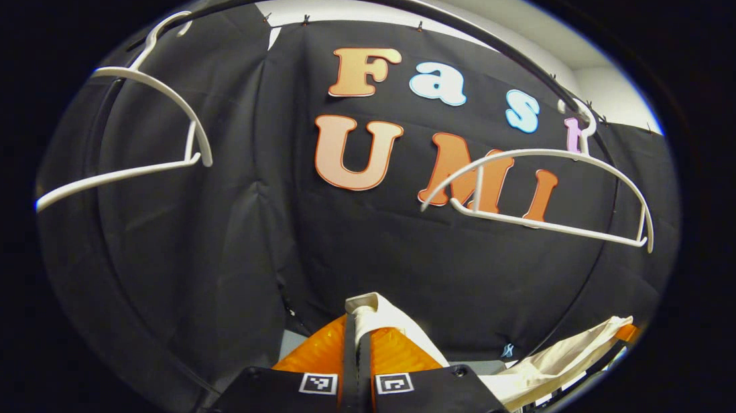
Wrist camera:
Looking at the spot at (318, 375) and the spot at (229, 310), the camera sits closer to the spot at (318, 375).
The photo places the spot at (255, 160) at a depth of 73 cm.
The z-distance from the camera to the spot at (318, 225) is 81 cm.
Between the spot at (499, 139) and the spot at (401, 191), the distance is 48 cm.
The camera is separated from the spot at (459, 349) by 80 cm.
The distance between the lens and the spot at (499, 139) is 71 cm.
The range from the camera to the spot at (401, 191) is 75 cm.
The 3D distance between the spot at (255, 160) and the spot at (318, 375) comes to 84 cm.
